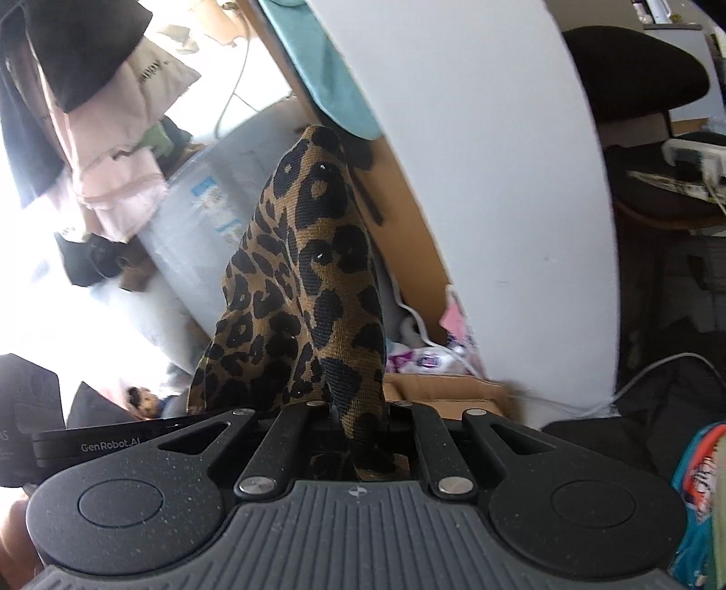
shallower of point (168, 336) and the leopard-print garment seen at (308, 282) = the leopard-print garment seen at (308, 282)
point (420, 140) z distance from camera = 0.344 meters
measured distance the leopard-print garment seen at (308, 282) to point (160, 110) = 0.704 meters
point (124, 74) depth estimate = 0.406 meters
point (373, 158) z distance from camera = 0.671 meters
